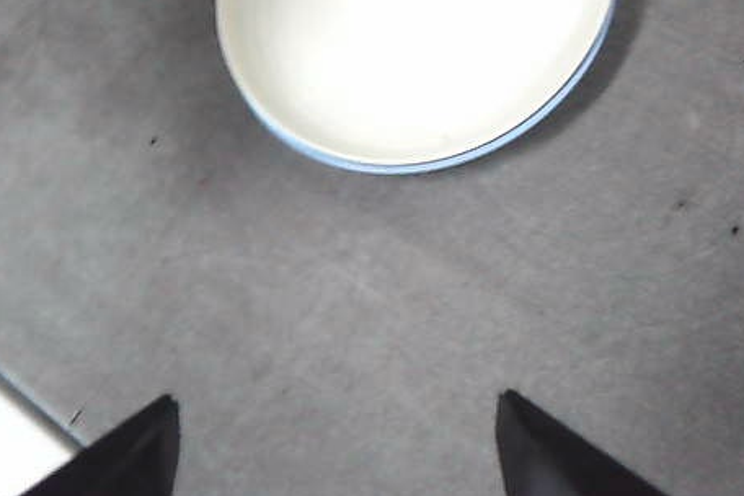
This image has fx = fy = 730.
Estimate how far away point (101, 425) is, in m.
0.376
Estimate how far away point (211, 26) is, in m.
0.436
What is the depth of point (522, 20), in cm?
37.0
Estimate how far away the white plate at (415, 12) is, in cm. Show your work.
Real size ≈ 19.8 cm
Edges: (217, 12), (611, 12)
Size in the image = 611 − 217 = 394 px
Distance from the camera = focal length × real size / size in the image = 730 × 19.8 / 394 = 36.7 cm
